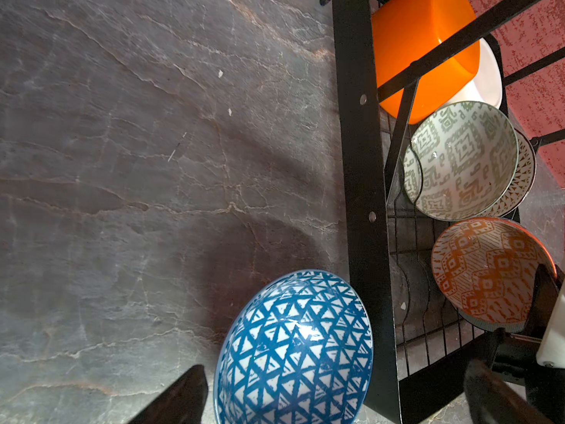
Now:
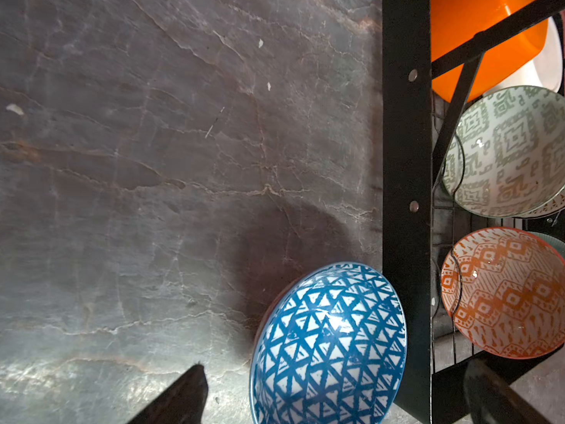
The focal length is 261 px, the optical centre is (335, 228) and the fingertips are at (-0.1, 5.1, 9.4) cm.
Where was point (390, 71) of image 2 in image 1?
[343, 96]
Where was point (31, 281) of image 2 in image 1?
out of view
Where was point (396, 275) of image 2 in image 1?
[361, 282]
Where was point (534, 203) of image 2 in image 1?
[489, 202]
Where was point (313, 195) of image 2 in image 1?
[277, 211]
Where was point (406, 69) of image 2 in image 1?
[357, 94]
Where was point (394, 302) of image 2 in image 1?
[358, 305]
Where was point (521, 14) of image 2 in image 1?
[448, 44]
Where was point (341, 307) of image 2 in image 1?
[310, 315]
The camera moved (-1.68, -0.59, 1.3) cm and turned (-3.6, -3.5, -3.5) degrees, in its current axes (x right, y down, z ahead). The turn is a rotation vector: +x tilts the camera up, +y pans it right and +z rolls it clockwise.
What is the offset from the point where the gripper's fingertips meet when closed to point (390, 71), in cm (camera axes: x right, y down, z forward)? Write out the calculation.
In image 1: (343, 96)
Lens distortion: small, but non-square pixels can throw off triangulation
Estimated depth ≈ 22.4 cm
Right of the camera ≈ 4.7 cm
Down from the camera ≈ -12.6 cm
Offset = (right, down, depth) − fingertips = (4.7, -12.6, 22.4) − (-0.1, 5.1, 9.4) = (4.8, -17.7, 13.0) cm
Between the fingers? no
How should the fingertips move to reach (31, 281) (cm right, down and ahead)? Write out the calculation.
In image 1: out of view, so can't triangulate
Estimated depth ≈ 13.2 cm
Right of the camera ≈ -15.5 cm
Down from the camera ≈ 2.5 cm
Offset = (right, down, depth) − fingertips = (-15.5, 2.5, 13.2) − (-0.1, 5.1, 9.4) = (-15.4, -2.6, 3.8) cm
Between the fingers? no
